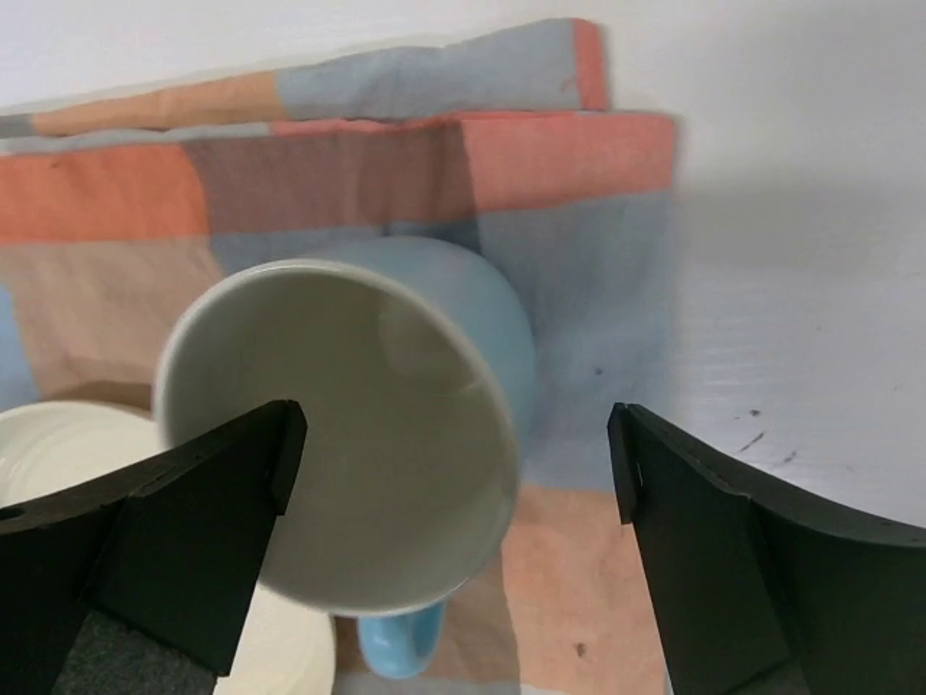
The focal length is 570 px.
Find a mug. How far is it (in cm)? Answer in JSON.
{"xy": [362, 406], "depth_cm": 19.0}
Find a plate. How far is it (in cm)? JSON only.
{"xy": [58, 435], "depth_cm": 24.6}
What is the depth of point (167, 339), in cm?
22.6
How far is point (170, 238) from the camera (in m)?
0.214
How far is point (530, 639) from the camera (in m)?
0.237
